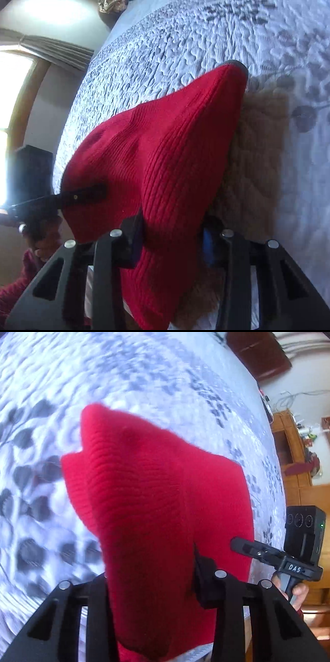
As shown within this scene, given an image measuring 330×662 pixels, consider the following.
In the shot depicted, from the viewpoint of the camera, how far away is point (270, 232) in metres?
0.094

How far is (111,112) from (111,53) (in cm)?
37.5

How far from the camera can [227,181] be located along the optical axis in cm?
13.0

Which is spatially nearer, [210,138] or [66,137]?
[210,138]

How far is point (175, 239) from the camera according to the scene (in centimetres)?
9.3

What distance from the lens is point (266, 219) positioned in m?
0.099

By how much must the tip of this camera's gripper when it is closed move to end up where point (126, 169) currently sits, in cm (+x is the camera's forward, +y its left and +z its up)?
(2.5, 4.5, 3.4)

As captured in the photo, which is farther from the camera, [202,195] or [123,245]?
[202,195]

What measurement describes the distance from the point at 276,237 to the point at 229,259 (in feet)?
0.217

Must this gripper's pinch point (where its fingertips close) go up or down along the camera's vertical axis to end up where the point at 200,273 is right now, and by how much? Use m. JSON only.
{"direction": "down", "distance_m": 0.067}

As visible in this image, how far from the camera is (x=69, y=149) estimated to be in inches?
20.21

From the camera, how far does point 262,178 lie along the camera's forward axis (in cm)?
10.9

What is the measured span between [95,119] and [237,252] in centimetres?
44.3

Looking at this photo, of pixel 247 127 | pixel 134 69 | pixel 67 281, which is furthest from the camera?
pixel 134 69

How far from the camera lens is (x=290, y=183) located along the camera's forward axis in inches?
3.57

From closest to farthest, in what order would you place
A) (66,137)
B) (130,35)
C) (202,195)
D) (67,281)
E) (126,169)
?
(67,281), (202,195), (126,169), (130,35), (66,137)

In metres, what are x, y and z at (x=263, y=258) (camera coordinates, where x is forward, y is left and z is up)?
(0.059, -0.051, -0.049)

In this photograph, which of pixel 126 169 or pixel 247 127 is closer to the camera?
pixel 247 127

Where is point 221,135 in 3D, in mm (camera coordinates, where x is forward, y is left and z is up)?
(108, -41, 21)

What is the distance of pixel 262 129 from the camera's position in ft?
0.380

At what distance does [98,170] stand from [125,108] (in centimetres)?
18.0

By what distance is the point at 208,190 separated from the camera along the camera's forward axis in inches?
3.97

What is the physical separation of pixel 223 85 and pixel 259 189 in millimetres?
88

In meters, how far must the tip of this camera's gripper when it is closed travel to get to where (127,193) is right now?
0.049

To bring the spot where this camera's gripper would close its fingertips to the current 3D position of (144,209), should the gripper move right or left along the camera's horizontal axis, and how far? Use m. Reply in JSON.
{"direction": "left", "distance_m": 0.021}

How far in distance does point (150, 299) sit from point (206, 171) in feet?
0.372

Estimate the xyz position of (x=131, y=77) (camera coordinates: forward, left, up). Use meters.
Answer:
(0.323, 0.080, 0.206)
